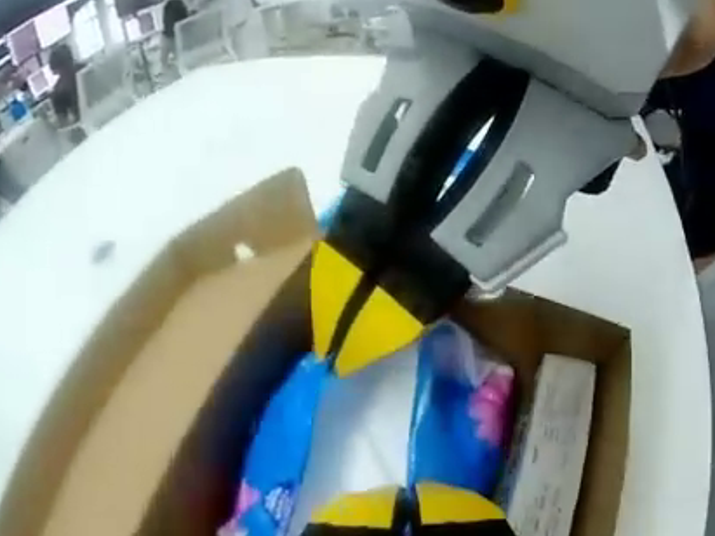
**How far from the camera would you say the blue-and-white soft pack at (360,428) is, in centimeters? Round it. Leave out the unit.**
16

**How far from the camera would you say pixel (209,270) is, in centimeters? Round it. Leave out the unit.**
27

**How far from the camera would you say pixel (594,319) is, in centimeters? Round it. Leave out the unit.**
13

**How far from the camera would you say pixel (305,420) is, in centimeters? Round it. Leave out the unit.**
13

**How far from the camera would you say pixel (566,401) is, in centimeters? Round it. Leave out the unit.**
13

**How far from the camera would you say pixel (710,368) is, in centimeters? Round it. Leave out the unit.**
21

